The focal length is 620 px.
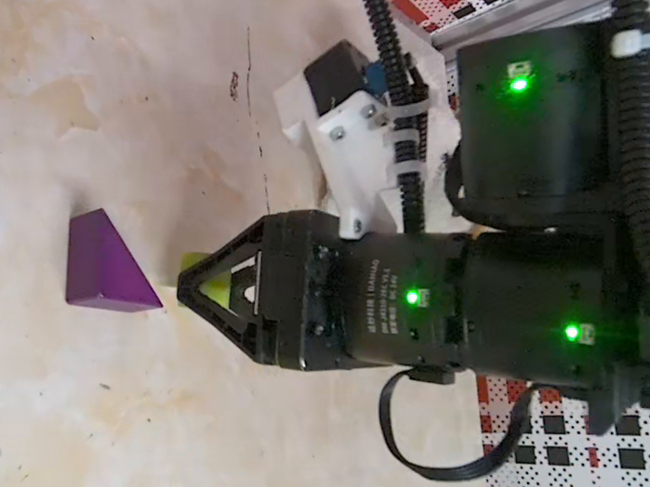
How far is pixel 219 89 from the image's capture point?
0.43 metres

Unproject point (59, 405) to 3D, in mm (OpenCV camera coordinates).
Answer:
(-130, 75, 287)

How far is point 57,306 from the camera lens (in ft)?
0.97

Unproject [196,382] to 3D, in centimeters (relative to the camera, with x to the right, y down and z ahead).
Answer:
(-7.8, 7.9, 36.8)

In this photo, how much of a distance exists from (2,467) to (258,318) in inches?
5.22

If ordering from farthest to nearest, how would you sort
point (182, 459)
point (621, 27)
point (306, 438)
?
point (306, 438) > point (182, 459) > point (621, 27)

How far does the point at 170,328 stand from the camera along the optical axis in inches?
14.05

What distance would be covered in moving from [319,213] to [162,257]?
12.3 cm

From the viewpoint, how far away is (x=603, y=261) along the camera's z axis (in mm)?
233

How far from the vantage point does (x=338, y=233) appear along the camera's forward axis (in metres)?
0.29

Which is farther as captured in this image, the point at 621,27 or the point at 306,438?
the point at 306,438

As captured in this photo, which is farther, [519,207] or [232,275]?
[232,275]

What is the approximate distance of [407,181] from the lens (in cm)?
29.9

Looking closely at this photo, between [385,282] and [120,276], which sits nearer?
[385,282]

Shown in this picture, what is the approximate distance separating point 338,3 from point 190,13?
0.21m

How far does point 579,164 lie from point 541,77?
0.096 ft

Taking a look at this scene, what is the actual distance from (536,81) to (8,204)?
22.9cm

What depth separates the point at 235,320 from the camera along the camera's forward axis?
310 mm

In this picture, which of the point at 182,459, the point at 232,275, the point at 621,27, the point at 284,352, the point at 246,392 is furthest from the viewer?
the point at 246,392

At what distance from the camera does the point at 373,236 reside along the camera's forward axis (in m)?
0.29

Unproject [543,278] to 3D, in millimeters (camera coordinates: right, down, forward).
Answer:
(75, 12, 241)

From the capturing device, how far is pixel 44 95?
30.9cm

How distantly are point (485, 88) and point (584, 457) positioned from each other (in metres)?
0.58
